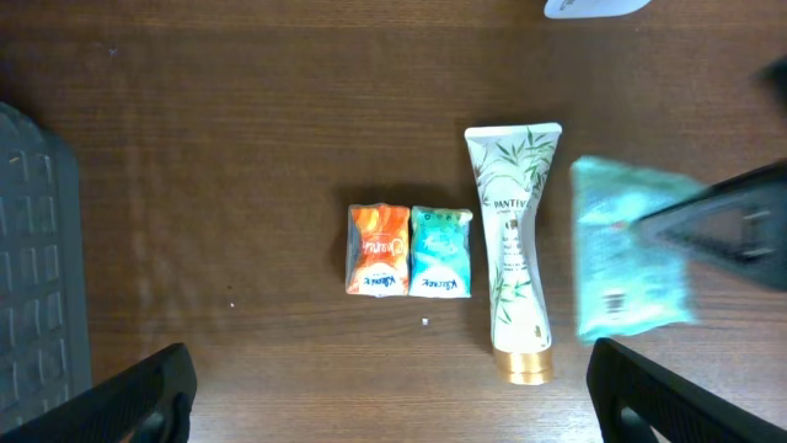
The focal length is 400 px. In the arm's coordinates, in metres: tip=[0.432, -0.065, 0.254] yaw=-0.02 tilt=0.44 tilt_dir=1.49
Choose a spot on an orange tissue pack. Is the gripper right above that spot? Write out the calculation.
Orange tissue pack: pixel (378, 234)
Going straight down, the gripper lands at: (385, 258)
Gap right in the image ≈ -0.006 m
Gap up in the image ≈ 0.019 m
Image right, in the arm's axes = (cos(yaw), sin(yaw)) = (cos(-0.02), sin(-0.02)) = (1.000, -0.020)
Image up, in the arm's axes = (-sin(yaw), cos(yaw)) = (0.020, 1.000)
Move = gap right × image right + gap up × image up = -0.006 × (1.000, -0.020) + 0.019 × (0.020, 1.000) = (-0.006, 0.019) m
Target = tip + move = (0.432, -0.065) + (-0.006, 0.019) = (0.426, -0.046) m
Length of the move = √((-0.006)² + 0.019²) = 0.01992 m
Lined up (within 0.02 m)? 0.01992 < 0.02, so yes
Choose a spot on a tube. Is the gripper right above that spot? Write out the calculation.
Tube: pixel (512, 149)
Going straight down, the gripper lands at: (385, 258)
Gap right in the image ≈ 0.101 m
Gap up in the image ≈ 0.089 m
Image right, in the arm's axes = (cos(yaw), sin(yaw)) = (cos(-0.02), sin(-0.02)) = (1.000, -0.020)
Image up, in the arm's axes = (-sin(yaw), cos(yaw)) = (0.020, 1.000)
Move = gap right × image right + gap up × image up = 0.101 × (1.000, -0.020) + 0.089 × (0.020, 1.000) = (0.103, 0.087) m
Target = tip + move = (0.432, -0.065) + (0.103, 0.087) = (0.535, 0.022) m
Length of the move = √(0.103² + 0.087²) = 0.135 m
Lined up (within 0.02 m)? 0.135 ≥ 0.02, so no
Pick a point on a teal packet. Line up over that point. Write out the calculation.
Teal packet: pixel (440, 225)
Going straight down, the gripper lands at: (385, 258)
Gap right in the image ≈ 0.044 m
Gap up in the image ≈ 0.027 m
Image right, in the arm's axes = (cos(yaw), sin(yaw)) = (cos(-0.02), sin(-0.02)) = (1.000, -0.020)
Image up, in the arm's axes = (-sin(yaw), cos(yaw)) = (0.020, 1.000)
Move = gap right × image right + gap up × image up = 0.044 × (1.000, -0.020) + 0.027 × (0.020, 1.000) = (0.045, 0.026) m
Target = tip + move = (0.432, -0.065) + (0.045, 0.026) = (0.477, -0.039) m
Length of the move = √(0.045² + 0.026²) = 0.052 m
Already lined up (within 0.02 m)? 0.052 ≥ 0.02, so no
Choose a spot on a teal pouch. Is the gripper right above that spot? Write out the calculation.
Teal pouch: pixel (632, 287)
Going straight down, the gripper lands at: (385, 258)
Gap right in the image ≈ 0.202 m
Gap up in the image ≈ -0.023 m
Image right, in the arm's axes = (cos(yaw), sin(yaw)) = (cos(-0.02), sin(-0.02)) = (1.000, -0.020)
Image up, in the arm's axes = (-sin(yaw), cos(yaw)) = (0.020, 1.000)
Move = gap right × image right + gap up × image up = 0.202 × (1.000, -0.020) + (-0.023) × (0.020, 1.000) = (0.202, -0.027) m
Target = tip + move = (0.432, -0.065) + (0.202, -0.027) = (0.634, -0.092) m
Length of the move = √(0.202² + (-0.027)²) = 0.204 m
Lined up (within 0.02 m)? 0.204 ≥ 0.02, so no
